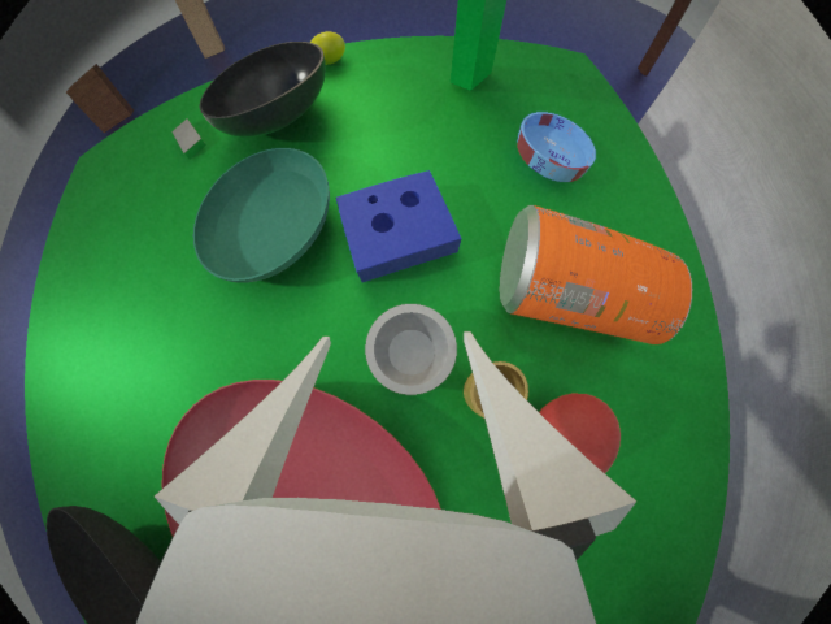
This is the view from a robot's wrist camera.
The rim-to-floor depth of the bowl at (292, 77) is 5.3 cm.
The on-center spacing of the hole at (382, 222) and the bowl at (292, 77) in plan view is 19.4 cm.
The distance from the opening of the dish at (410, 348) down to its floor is 1.9 cm.
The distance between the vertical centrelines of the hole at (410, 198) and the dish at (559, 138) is 14.9 cm.
